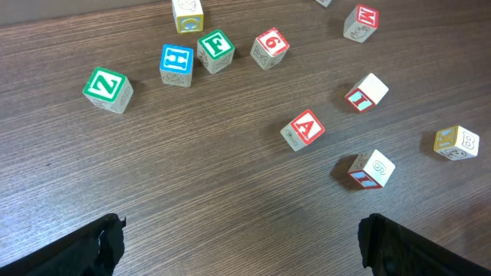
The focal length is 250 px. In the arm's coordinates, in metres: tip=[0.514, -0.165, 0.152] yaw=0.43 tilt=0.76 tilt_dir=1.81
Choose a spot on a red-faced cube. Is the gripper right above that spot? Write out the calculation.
Red-faced cube: pixel (270, 46)
Where the gripper would land: (216, 218)
Gap right in the image ≈ 0.049 m
Gap up in the image ≈ 0.180 m
Image right, in the arm's axes = (cos(yaw), sin(yaw)) = (cos(0.43), sin(0.43)) = (0.909, 0.417)
Image up, in the arm's axes = (-sin(yaw), cos(yaw)) = (-0.417, 0.909)
Move = gap right × image right + gap up × image up = 0.049 × (0.909, 0.417) + 0.180 × (-0.417, 0.909) = (-0.031, 0.184) m
Goal = tip + move = (0.514, -0.165) + (-0.031, 0.184) = (0.483, 0.019) m
Length of the move = √((-0.031)² + 0.184²) = 0.187 m
Lined up (within 0.02 m)? 0.187 ≥ 0.02, so no
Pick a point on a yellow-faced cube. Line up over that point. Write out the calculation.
Yellow-faced cube: pixel (456, 141)
Where the gripper would land: (216, 218)
Gap right in the image ≈ 0.275 m
Gap up in the image ≈ 0.086 m
Image right, in the arm's axes = (cos(yaw), sin(yaw)) = (cos(0.43), sin(0.43)) = (0.909, 0.417)
Image up, in the arm's axes = (-sin(yaw), cos(yaw)) = (-0.417, 0.909)
Move = gap right × image right + gap up × image up = 0.275 × (0.909, 0.417) + 0.086 × (-0.417, 0.909) = (0.214, 0.193) m
Goal = tip + move = (0.514, -0.165) + (0.214, 0.193) = (0.728, 0.028) m
Length of the move = √(0.214² + 0.193²) = 0.288 m
Lined up already (within 0.02 m)? 0.288 ≥ 0.02, so no
